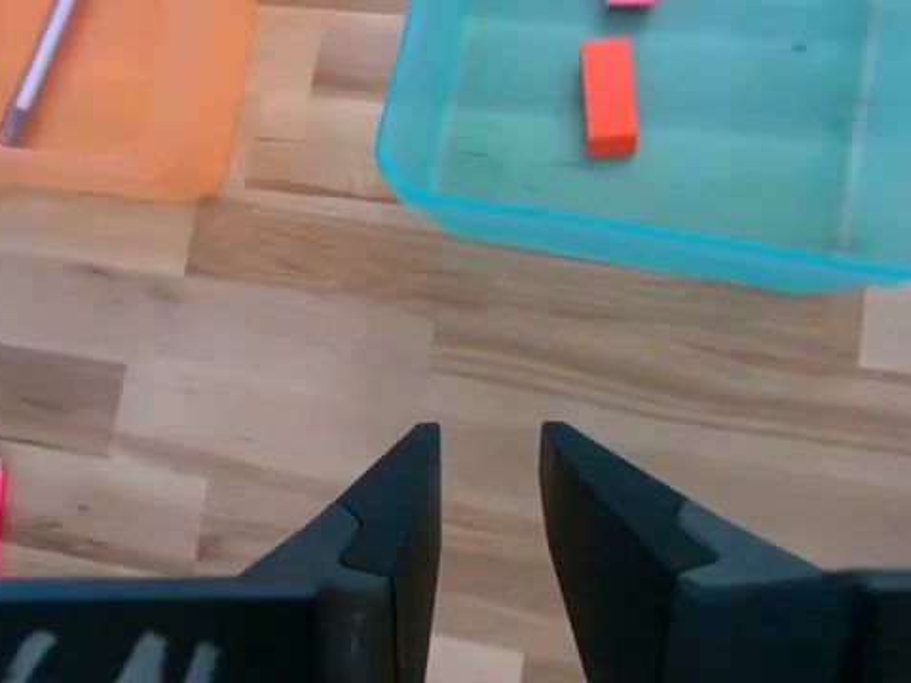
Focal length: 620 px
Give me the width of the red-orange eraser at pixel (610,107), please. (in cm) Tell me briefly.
Something like 2.0 cm.

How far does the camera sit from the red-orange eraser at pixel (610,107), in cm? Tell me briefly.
Maybe 25.6 cm.

